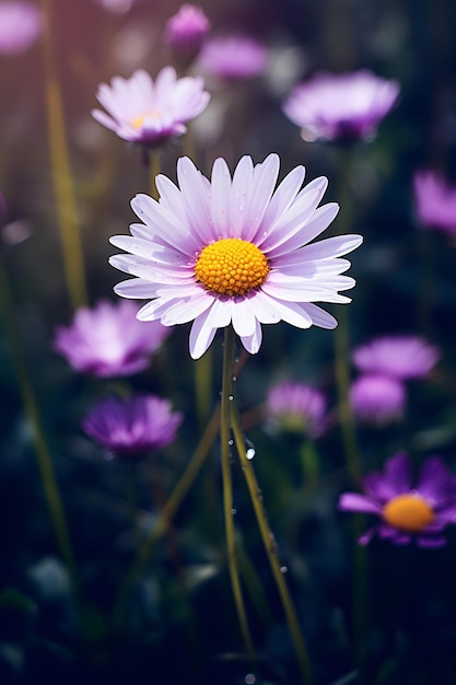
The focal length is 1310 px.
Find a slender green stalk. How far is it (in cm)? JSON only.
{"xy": [226, 484], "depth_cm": 23.4}
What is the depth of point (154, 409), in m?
0.282
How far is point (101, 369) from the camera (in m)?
0.293
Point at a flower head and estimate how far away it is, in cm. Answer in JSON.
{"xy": [235, 253], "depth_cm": 23.3}
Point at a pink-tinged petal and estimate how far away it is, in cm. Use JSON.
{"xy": [320, 251], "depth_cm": 23.2}
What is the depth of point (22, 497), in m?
0.350
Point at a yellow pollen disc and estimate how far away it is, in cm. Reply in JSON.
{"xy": [231, 267], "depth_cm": 23.1}
